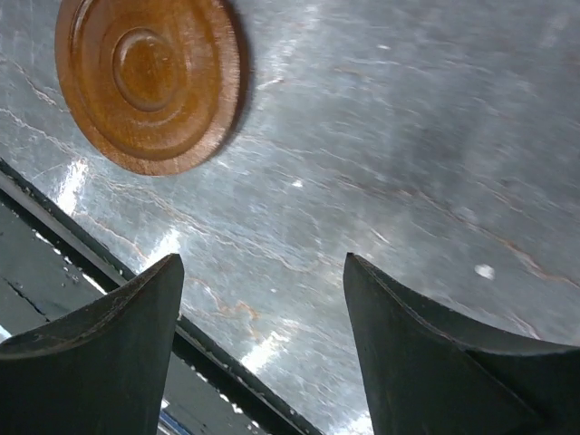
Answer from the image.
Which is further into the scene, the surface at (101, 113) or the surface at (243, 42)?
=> surface at (101, 113)
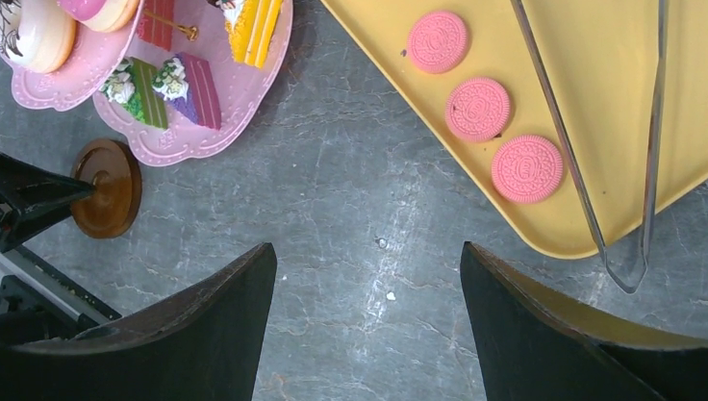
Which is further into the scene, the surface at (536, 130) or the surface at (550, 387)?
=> surface at (536, 130)
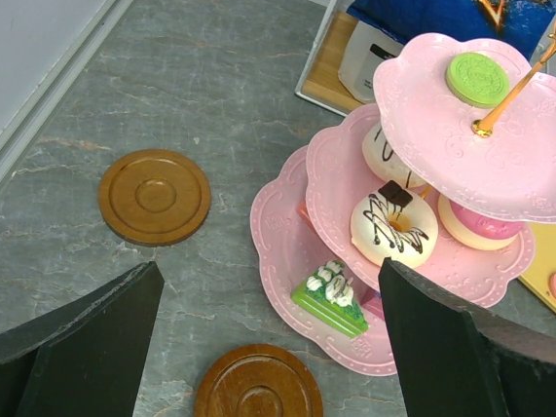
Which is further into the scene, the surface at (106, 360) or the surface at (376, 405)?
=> surface at (376, 405)
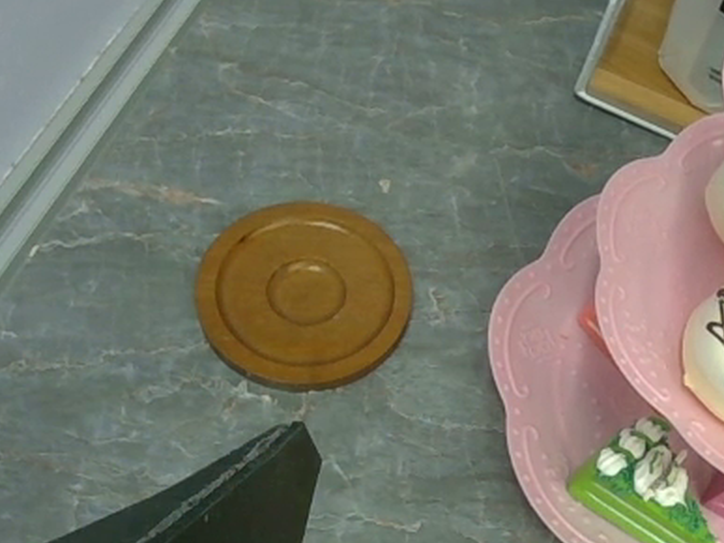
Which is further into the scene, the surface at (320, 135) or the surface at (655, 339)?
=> surface at (320, 135)
